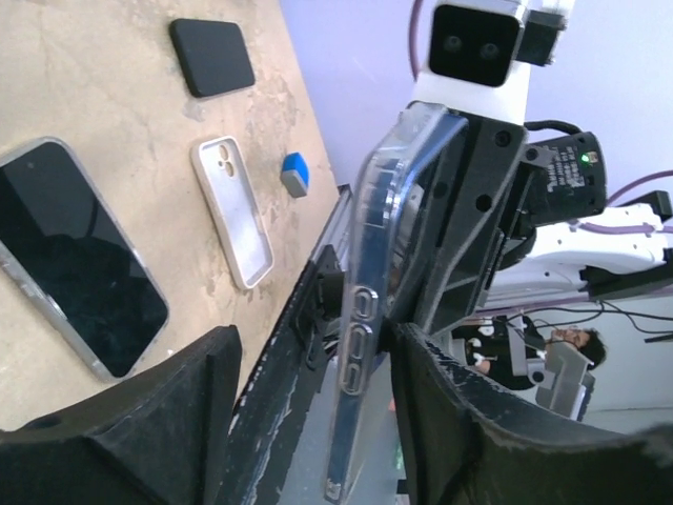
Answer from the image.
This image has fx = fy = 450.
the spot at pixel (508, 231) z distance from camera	0.239 m
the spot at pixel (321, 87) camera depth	0.782 m
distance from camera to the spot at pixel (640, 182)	0.745 m
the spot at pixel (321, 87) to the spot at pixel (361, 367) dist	0.712 m
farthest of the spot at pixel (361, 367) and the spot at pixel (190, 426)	The spot at pixel (361, 367)
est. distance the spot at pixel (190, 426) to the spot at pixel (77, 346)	0.220 m
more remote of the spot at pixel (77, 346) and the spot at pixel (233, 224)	The spot at pixel (233, 224)
